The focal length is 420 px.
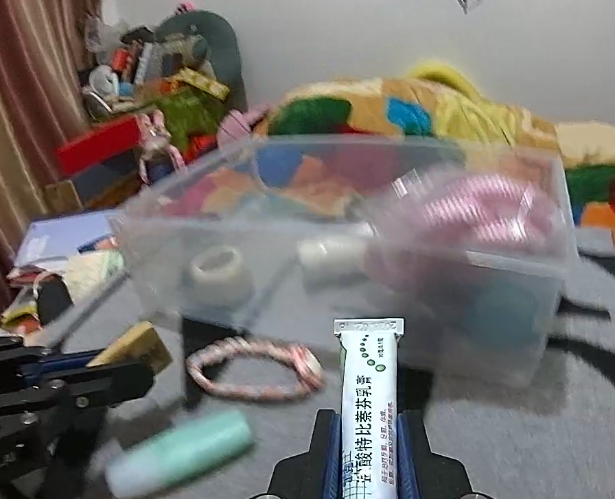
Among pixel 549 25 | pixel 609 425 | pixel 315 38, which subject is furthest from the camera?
pixel 315 38

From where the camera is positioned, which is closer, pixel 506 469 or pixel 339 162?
pixel 506 469

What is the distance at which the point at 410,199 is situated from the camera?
17.8 centimetres

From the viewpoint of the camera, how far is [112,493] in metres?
0.16

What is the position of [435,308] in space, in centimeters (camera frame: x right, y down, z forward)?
(5.5, 2.5, 17.6)

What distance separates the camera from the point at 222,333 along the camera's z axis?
0.821 ft

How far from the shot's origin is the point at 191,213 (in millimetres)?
310

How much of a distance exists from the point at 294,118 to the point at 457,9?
42.49 inches

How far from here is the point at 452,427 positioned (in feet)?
0.54

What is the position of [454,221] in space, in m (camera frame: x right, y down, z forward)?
(0.059, -0.013, 0.165)

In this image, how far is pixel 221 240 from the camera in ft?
0.70

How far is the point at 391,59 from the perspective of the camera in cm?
160.7

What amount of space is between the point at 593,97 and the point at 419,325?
166.6 centimetres

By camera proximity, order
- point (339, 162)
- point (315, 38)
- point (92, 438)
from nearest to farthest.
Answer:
point (92, 438)
point (339, 162)
point (315, 38)

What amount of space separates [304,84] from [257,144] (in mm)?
1595

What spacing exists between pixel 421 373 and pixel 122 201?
1267 mm

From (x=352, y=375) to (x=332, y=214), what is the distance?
0.24 metres

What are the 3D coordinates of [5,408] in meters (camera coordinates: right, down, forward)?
(-0.111, 0.049, 0.115)

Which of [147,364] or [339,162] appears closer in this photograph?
[147,364]

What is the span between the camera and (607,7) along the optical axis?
1.09 m

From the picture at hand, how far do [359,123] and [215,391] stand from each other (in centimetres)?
65.0

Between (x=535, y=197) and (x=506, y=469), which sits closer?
(x=506, y=469)

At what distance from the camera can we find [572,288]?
0.764ft
